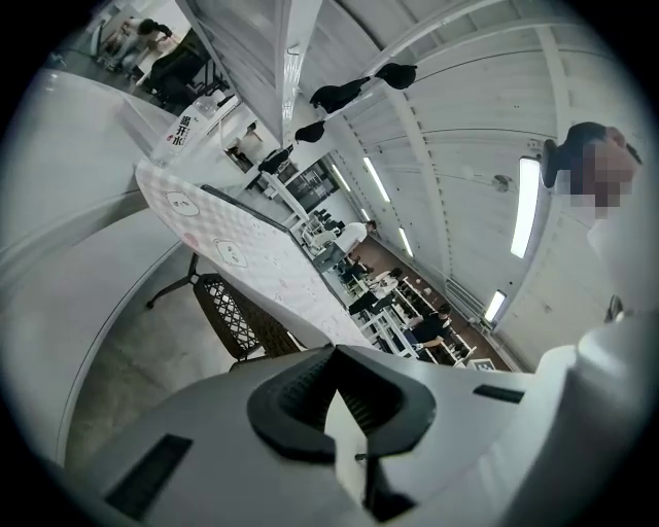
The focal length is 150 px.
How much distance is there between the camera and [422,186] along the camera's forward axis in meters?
1.968

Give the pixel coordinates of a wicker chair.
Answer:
(238, 319)

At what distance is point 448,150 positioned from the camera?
132.4 centimetres

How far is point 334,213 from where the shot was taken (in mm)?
3709

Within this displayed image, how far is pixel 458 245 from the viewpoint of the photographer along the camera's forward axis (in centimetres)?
231.7

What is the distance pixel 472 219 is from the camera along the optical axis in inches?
70.75

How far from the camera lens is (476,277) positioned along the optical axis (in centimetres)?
251.6

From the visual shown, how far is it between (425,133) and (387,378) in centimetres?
230.6

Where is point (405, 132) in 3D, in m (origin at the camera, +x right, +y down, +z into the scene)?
(0.925, -1.655, 1.480)

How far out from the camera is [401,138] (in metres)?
1.581

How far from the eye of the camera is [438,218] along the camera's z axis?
2.221 m

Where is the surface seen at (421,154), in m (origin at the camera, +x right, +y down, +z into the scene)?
(1.166, -1.416, 1.588)

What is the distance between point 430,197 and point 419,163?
1.855 feet
